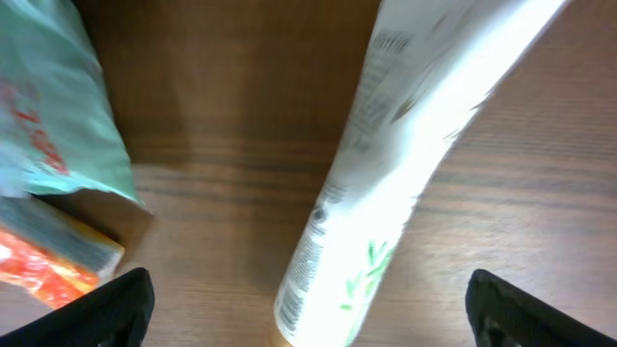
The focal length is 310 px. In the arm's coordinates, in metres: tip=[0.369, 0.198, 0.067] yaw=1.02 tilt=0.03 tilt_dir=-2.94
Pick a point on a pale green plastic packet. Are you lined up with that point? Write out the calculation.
Pale green plastic packet: pixel (56, 121)
Spot straight below the gripper: (309, 178)
Gap right in the image ≈ -0.102 m
Gap up in the image ≈ 0.038 m
Image right, in the arm's axes = (cos(yaw), sin(yaw)) = (cos(1.02), sin(1.02)) = (0.523, 0.852)
Image up, in the arm's axes = (-sin(yaw), cos(yaw)) = (-0.852, 0.523)
Move = gap right × image right + gap up × image up = -0.102 × (0.523, 0.852) + 0.038 × (-0.852, 0.523) = (-0.086, -0.067) m
Target = tip + move = (0.369, 0.198) + (-0.086, -0.067) = (0.283, 0.131) m
Length of the move = √((-0.086)² + (-0.067)²) = 0.109 m
Lined up (within 0.02 m)? 0.109 ≥ 0.02, so no
